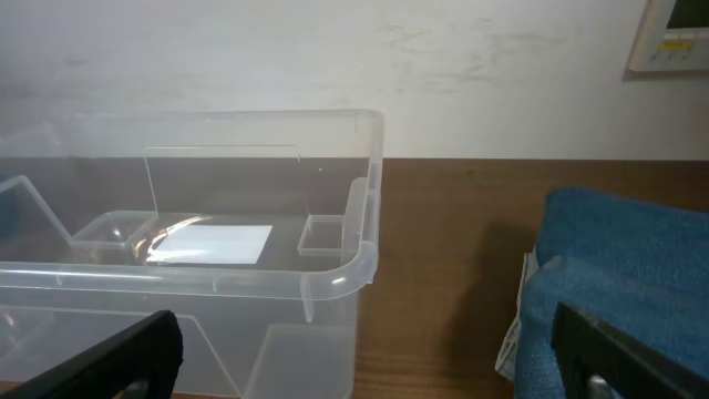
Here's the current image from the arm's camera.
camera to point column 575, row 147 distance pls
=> It's 582 mm away.
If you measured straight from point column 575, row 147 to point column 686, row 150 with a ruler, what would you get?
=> That's roughly 165 mm.
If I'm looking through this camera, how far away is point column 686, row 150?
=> I'd estimate 563 mm.
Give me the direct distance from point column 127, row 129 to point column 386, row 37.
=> Close to 371 mm.
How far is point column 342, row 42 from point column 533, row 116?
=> 320 mm or so.
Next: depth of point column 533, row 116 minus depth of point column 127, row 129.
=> Approximately 146 mm.
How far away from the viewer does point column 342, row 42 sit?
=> Somewhere near 545 mm.
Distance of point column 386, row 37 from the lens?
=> I'd estimate 535 mm.
